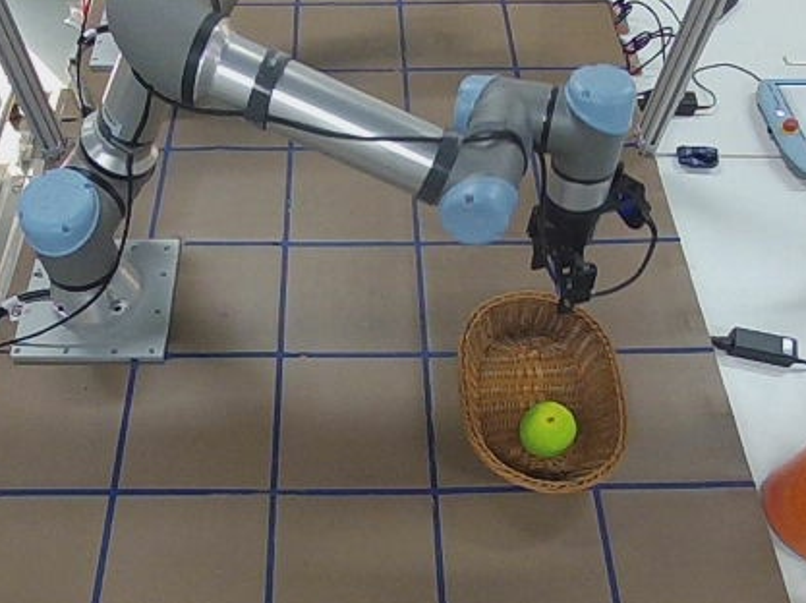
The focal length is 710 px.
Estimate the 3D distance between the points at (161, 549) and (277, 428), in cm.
24.9
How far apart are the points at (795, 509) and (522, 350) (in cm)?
45.1
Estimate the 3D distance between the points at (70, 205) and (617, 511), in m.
0.910
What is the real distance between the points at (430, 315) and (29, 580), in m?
0.741
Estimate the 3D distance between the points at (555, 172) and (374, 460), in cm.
48.5
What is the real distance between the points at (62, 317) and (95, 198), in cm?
23.3
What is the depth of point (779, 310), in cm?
131.4
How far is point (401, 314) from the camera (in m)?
1.224
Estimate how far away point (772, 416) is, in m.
1.207
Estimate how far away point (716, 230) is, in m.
1.412
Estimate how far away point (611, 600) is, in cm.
98.1
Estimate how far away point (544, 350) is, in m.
1.163
